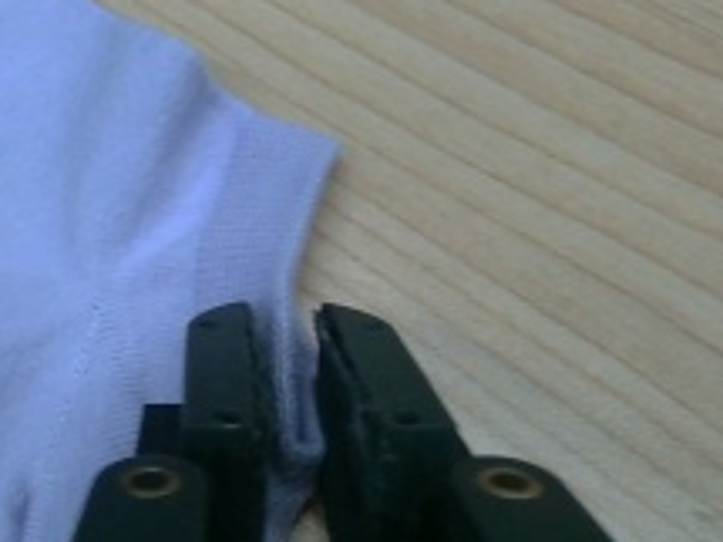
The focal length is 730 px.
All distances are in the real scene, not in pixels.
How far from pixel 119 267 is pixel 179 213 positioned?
1.2cm

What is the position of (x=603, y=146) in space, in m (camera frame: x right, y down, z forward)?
(0.040, -0.021, 0.135)

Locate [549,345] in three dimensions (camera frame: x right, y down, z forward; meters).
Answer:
(0.028, 0.012, 0.119)

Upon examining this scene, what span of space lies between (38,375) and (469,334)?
65 millimetres

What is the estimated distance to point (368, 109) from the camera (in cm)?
13.6

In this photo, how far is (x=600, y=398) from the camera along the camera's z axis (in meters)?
0.115

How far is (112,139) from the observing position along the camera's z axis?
10.4 cm

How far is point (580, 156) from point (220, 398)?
3.30 inches

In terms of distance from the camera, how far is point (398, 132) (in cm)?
13.4

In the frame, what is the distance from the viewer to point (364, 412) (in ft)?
0.250

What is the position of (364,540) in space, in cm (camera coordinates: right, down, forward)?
(0.0, 2.8, 7.5)

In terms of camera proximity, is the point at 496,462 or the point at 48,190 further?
the point at 48,190

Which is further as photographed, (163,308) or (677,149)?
(677,149)

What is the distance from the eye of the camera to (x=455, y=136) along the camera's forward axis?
0.442 feet

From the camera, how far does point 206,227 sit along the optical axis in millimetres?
102

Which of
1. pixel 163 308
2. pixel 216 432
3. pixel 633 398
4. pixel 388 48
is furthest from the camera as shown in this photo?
pixel 388 48

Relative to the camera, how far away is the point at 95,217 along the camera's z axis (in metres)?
0.099

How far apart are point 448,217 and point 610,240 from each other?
2.5cm

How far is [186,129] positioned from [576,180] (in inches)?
2.59

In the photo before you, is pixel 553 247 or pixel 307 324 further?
pixel 553 247

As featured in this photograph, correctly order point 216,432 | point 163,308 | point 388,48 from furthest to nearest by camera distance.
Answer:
1. point 388,48
2. point 163,308
3. point 216,432

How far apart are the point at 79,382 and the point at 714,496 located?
0.292ft

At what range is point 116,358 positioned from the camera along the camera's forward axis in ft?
0.300
